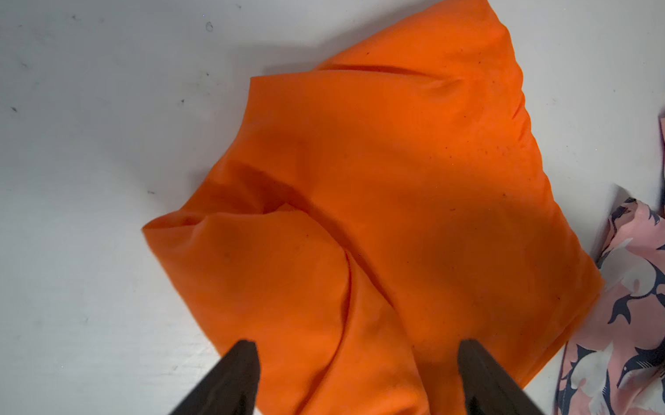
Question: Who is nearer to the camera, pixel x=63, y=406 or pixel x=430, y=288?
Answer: When pixel x=63, y=406 and pixel x=430, y=288 are compared by distance to the camera, the closer is pixel x=63, y=406.

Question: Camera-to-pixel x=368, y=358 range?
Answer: The distance from the camera to pixel x=368, y=358 is 19.3 cm.

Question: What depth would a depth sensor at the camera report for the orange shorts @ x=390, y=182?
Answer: In this image, the depth of the orange shorts @ x=390, y=182 is roughly 21.6 cm.

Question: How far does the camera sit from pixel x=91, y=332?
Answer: From the lens, pixel x=91, y=332 is about 17.6 cm away.

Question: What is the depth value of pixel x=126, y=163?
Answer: Looking through the camera, pixel x=126, y=163 is about 17.5 cm away.

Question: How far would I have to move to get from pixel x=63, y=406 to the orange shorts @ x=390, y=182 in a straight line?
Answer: The orange shorts @ x=390, y=182 lies at a distance from pixel x=63, y=406 of about 21.8 cm.

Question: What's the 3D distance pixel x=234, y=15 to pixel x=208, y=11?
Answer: Going straight from pixel x=234, y=15 to pixel x=208, y=11 covers 1.5 cm.

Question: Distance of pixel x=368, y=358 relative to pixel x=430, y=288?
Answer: The direct distance between pixel x=430, y=288 and pixel x=368, y=358 works out to 7.5 cm.

